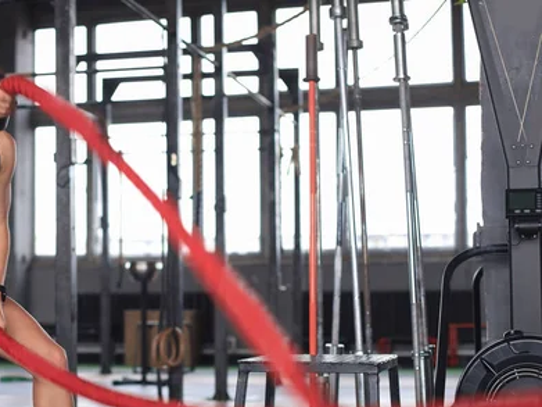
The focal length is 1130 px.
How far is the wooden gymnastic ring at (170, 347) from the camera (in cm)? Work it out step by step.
Endpoints: (168, 327), (168, 368)
Physical size ~ 24.0 cm
Apparent size = 368 - 327 = 41 px
Depth = focal length * physical size / apparent size = 1130 * 24.0 / 41 = 661.5 cm
